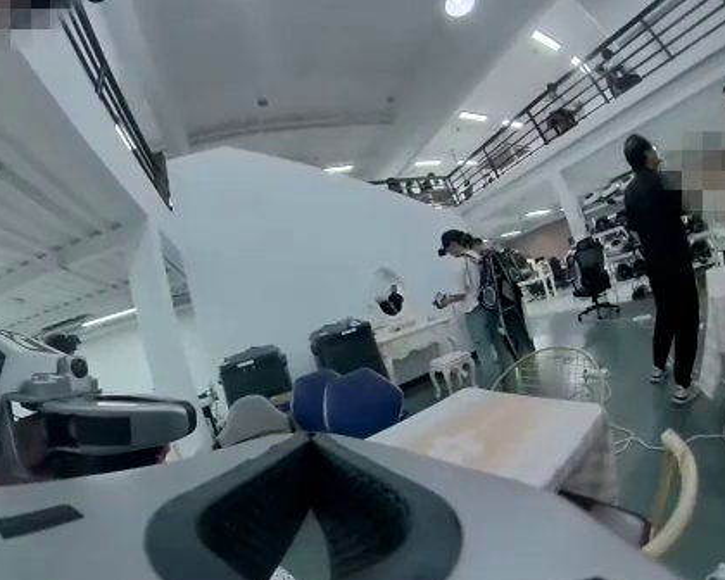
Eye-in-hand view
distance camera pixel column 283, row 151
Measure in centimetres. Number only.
565.0
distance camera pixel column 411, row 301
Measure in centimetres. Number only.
332.9
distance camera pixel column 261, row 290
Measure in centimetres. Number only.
252.2
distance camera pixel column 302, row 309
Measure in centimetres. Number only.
268.4
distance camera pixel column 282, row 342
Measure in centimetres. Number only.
252.3
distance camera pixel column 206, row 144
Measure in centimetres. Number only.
458.4
